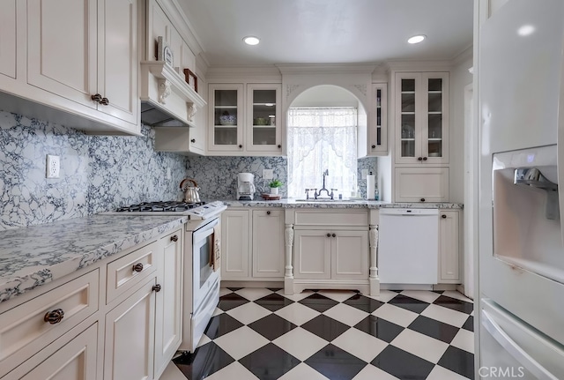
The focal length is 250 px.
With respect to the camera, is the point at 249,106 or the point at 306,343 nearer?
the point at 306,343

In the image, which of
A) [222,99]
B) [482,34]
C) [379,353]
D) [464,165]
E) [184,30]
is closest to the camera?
[482,34]

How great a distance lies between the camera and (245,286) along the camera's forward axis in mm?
2678

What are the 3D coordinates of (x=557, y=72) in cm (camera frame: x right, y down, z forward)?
(65, -27, 60)

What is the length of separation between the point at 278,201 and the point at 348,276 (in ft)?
3.40

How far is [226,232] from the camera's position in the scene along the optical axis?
2594 millimetres

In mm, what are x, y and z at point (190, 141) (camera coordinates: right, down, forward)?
(-852, -453, 2381)

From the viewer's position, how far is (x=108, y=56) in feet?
4.04

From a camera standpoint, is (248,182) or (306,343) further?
(248,182)

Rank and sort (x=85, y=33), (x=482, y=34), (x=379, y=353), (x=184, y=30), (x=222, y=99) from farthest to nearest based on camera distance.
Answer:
(x=222, y=99)
(x=184, y=30)
(x=379, y=353)
(x=85, y=33)
(x=482, y=34)

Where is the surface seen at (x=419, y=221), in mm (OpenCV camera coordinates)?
(1357, 312, 2508)

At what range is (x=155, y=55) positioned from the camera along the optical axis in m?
1.63

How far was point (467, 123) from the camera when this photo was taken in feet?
8.06

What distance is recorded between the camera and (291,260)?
2.55 m

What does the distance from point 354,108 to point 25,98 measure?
120 inches

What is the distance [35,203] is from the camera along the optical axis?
120cm

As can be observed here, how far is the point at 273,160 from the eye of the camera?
3129 millimetres

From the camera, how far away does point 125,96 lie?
1374mm

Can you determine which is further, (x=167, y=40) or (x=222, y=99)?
(x=222, y=99)

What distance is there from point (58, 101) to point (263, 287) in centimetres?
227

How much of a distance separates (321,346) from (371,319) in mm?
567

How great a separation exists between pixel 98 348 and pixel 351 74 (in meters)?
2.96

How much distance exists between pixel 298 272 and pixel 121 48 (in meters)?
2.22
